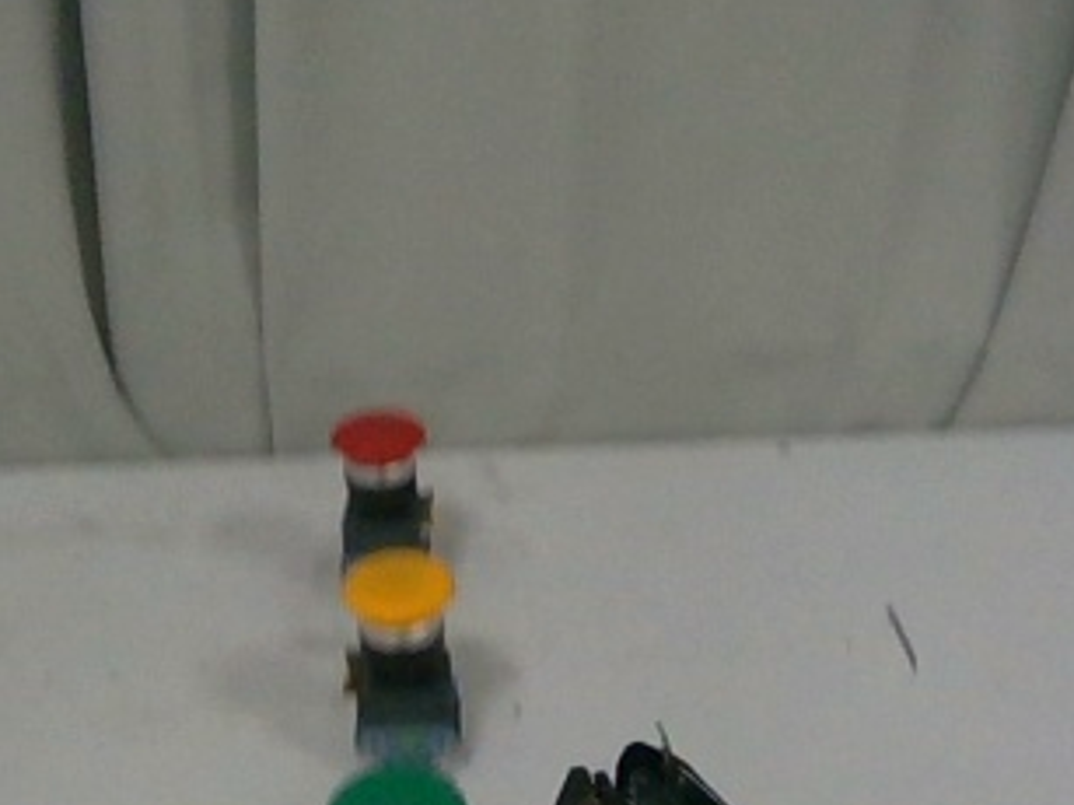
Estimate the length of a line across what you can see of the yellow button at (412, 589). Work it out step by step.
True size ≈ 3.5 cm
Edges: (344, 589), (453, 589)
Apparent size = 453 − 344 = 109 px
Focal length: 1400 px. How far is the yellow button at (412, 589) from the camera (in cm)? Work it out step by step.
Distance = focal length × true size ÷ apparent size = 1400 × 3.5 ÷ 109 = 45.0 cm
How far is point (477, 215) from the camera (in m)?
0.597
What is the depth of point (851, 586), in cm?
57.5
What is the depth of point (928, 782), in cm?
47.5
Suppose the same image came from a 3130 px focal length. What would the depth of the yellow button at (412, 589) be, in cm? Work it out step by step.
Distance = focal length × true size ÷ apparent size = 3130 × 3.5 ÷ 109 = 100.5 cm
